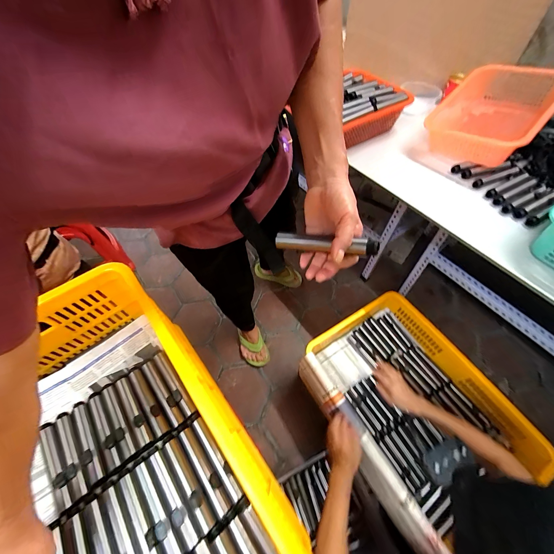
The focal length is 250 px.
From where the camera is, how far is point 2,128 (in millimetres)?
150

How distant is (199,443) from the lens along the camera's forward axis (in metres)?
0.441

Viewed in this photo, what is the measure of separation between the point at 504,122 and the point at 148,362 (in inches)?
45.94

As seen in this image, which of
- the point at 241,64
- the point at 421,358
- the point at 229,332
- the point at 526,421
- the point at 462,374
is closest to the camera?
the point at 241,64

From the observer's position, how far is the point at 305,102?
322 millimetres

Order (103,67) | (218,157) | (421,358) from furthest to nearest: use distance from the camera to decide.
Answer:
1. (421,358)
2. (218,157)
3. (103,67)

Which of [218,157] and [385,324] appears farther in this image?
[385,324]

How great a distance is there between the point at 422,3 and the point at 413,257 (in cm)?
116.6

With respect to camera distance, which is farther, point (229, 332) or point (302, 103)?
point (229, 332)

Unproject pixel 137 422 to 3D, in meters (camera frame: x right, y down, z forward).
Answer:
(-0.247, 0.258, 0.444)

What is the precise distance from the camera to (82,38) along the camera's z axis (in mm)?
152

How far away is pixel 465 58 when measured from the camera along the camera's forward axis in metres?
0.952

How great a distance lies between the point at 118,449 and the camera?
0.422 meters

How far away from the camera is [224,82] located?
217 mm

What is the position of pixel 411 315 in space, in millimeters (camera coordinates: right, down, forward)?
(470, 135, 878)

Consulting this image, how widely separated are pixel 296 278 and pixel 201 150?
1.057 metres

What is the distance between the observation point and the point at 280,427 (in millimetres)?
939

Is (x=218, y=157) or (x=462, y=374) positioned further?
(x=462, y=374)

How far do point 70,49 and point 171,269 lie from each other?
1288 mm

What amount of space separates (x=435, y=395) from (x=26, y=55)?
1087 mm

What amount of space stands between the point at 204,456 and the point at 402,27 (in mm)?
1830

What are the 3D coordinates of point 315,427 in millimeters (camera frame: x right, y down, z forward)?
(142, 563, 937)

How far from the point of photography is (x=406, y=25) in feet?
3.890
